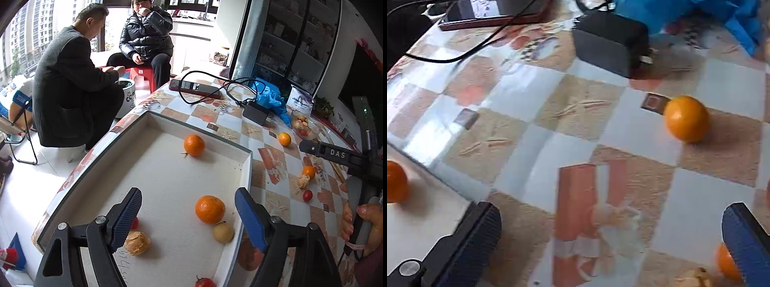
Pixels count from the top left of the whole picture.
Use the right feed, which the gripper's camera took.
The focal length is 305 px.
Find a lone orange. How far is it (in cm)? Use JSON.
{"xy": [685, 118], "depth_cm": 21.3}
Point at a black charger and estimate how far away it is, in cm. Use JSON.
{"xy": [611, 44], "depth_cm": 25.6}
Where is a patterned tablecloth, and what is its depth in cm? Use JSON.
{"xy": [608, 130], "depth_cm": 24.3}
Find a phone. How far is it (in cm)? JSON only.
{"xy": [499, 9], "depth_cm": 36.2}
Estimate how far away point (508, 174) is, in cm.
22.3
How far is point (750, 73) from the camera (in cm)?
27.2
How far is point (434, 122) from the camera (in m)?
0.263
